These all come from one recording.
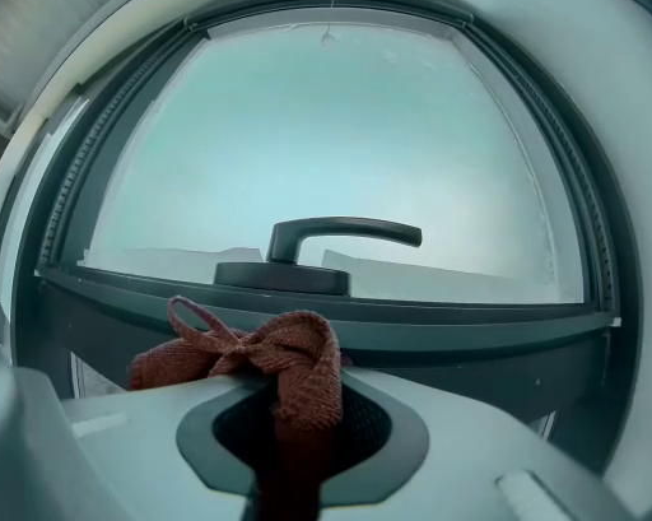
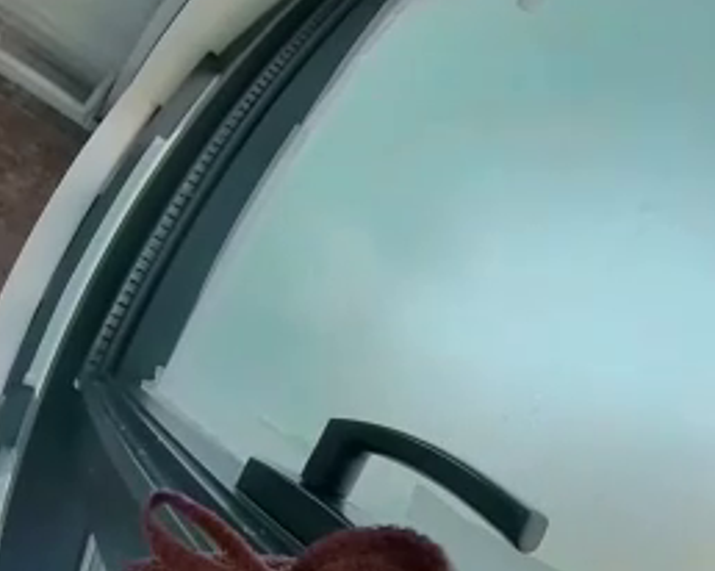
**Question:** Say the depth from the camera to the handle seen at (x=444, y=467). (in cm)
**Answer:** about 13.5cm

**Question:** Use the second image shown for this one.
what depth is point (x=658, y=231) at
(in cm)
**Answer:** about 18.2cm

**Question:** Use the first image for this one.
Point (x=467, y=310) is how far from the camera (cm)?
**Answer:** about 12.2cm

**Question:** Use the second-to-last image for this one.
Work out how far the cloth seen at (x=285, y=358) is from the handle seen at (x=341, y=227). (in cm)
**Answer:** about 11.1cm

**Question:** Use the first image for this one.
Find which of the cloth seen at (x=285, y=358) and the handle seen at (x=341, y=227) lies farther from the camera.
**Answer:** the handle

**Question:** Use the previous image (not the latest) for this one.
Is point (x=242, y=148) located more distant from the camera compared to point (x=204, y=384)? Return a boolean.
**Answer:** true

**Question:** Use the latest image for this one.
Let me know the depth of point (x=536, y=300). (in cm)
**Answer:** about 20.4cm

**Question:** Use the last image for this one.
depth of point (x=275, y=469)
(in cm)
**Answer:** about 20.2cm

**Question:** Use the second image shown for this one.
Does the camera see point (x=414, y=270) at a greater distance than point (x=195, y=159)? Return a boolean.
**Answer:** false

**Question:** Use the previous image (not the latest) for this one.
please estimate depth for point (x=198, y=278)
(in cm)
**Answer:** about 18.2cm

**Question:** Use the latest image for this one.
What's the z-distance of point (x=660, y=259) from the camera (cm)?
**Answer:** about 17.3cm

